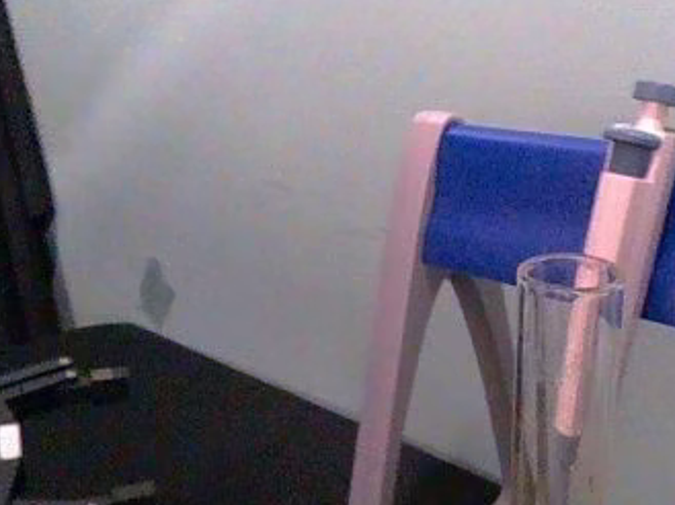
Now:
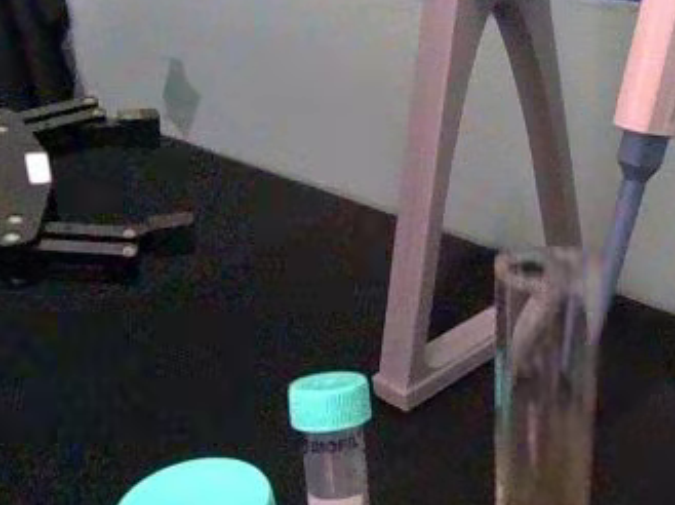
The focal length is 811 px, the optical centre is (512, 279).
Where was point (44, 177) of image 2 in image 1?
[13, 451]
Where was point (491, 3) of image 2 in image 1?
[444, 275]
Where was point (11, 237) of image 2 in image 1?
out of view
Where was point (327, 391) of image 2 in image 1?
out of view
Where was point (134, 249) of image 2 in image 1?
out of view
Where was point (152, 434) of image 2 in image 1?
out of view
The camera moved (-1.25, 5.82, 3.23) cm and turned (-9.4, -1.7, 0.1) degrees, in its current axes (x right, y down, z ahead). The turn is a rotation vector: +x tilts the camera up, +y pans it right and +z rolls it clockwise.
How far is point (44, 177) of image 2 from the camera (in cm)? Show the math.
In image 1: (13, 451)
Lens distortion: small
Corrected for the turn = (13, 451) rotated by (9.4, 1.7, -0.1) degrees = (56, 315)
Parallax in y = 315 - 177 = 138 px
Pixels from centre = 315 - 279 = 36 px
Depth = (focal length * move down - pixels from centre * move ahead) / parallax = (811 * 5.82 - 36 * 3.23) / 138 = (4720.02 - 116.28) / 138 = 4603.74 / 138 = 33.4 cm
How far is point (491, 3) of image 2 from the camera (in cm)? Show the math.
In image 1: (444, 275)
Lens distortion: small
Corrected for the turn = (444, 275) rotated by (9.4, 1.7, -0.1) degrees = (467, 141)
Parallax in y = 141 - 3 = 138 px
Pixels from centre = 141 - 279 = -138 px
Depth = (focal length * move down - pixels from centre * move ahead) / parallax = (811 * 5.82 - (-138) * 3.23) / 138 = (4720.02 - (-445.74)) / 138 = 5165.76 / 138 = 37.4 cm
